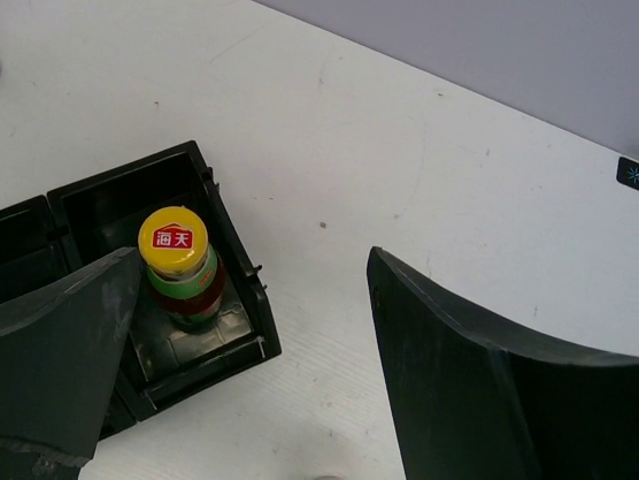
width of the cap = 3.3 cm
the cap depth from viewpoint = 21.6 cm
